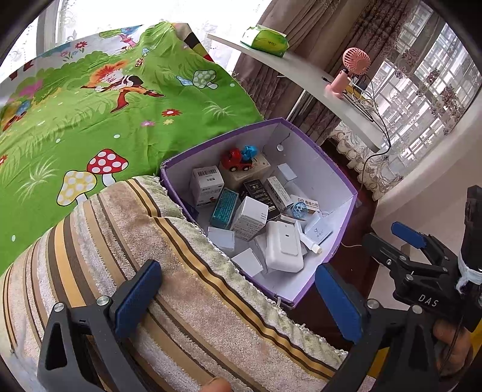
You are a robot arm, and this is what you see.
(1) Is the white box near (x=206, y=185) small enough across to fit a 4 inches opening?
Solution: yes
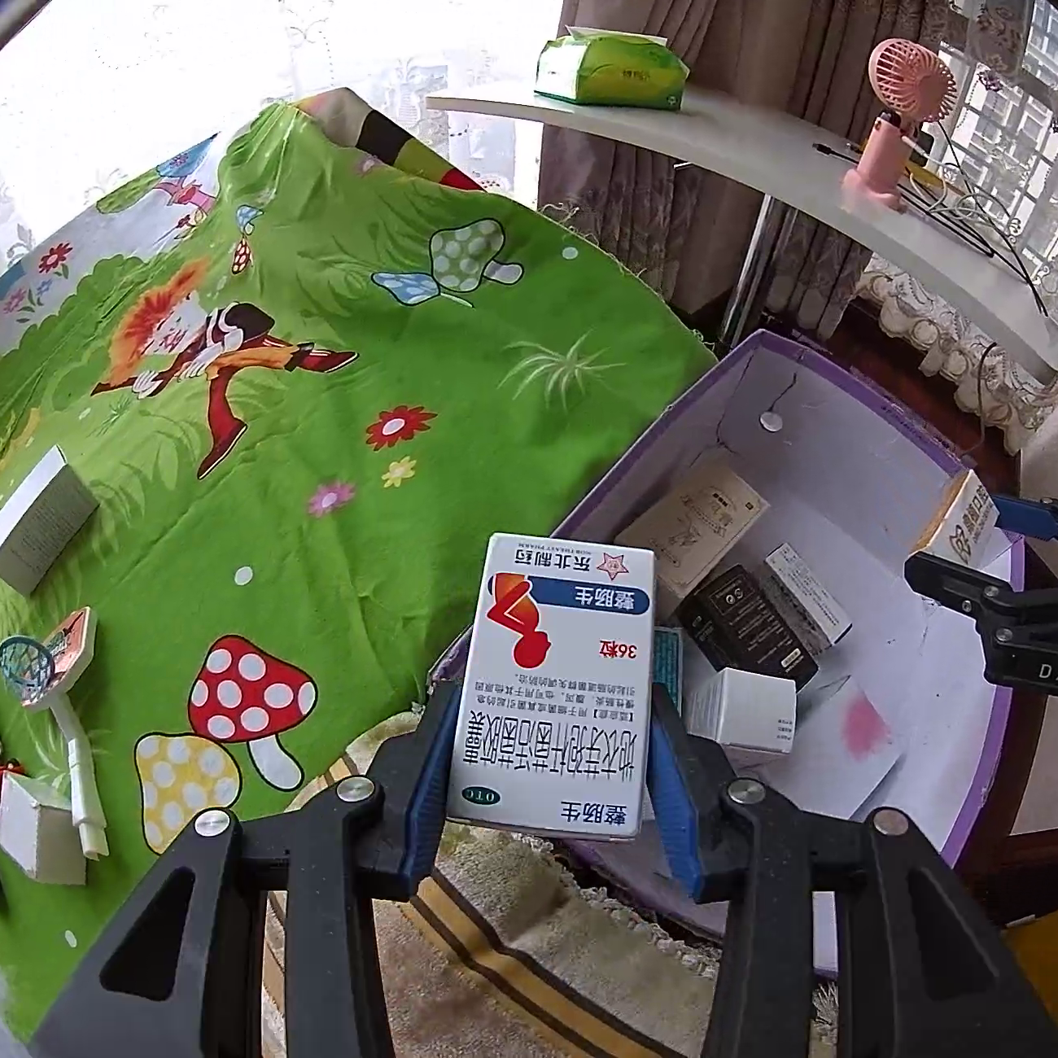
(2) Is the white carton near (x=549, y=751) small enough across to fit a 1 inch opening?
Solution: no
